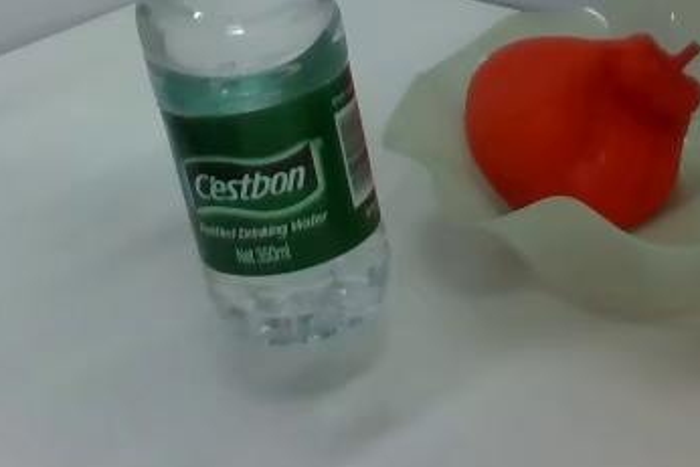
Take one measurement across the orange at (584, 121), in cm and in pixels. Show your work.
Physical span ≈ 8.2 cm
Opposite edges: (468, 99), (682, 140)
Apparent span = √((682 - 468)² + (140 - 99)²) = 218 px
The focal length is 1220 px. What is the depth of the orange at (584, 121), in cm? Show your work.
Depth = focal length · physical span / apparent span = 1220 · 8.2 / 218 = 45.9 cm
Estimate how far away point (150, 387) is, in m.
0.456
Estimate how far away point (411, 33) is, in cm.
73.1
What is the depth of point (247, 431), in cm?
41.8
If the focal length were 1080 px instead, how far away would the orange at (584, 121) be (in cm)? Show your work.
Depth = focal length · physical span / apparent span = 1080 · 8.2 / 218 = 40.6 cm
